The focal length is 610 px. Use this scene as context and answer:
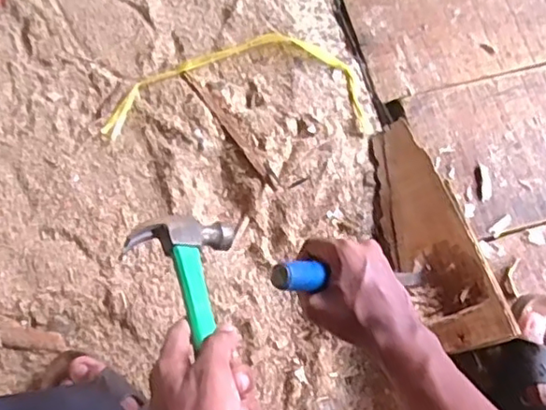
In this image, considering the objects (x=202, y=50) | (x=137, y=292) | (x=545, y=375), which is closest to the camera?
(x=545, y=375)

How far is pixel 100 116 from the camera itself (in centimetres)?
74.6

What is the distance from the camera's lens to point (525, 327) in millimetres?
604

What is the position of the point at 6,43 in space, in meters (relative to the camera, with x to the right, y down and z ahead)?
(-0.339, -0.205, 0.773)

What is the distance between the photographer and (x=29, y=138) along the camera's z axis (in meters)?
0.74

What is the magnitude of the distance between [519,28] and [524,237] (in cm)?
27.2

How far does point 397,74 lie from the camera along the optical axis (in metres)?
0.75

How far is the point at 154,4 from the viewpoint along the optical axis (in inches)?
30.99

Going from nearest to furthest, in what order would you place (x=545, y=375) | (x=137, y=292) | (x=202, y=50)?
(x=545, y=375), (x=137, y=292), (x=202, y=50)

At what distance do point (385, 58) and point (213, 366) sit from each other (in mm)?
512

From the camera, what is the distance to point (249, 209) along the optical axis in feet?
2.34

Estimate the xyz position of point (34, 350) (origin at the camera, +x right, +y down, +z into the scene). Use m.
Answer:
(-0.261, 0.159, 0.665)

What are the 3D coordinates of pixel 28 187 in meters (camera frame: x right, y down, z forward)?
(-0.291, -0.021, 0.726)

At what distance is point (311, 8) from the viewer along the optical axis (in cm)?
77.5

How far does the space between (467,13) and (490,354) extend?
419 millimetres

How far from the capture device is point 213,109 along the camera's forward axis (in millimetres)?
739

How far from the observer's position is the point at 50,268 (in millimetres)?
694

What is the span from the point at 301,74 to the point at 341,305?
0.35 m

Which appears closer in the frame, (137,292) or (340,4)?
(137,292)

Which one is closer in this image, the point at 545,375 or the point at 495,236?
the point at 545,375

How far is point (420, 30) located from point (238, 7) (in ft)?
0.75

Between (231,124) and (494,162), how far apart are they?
31.1cm
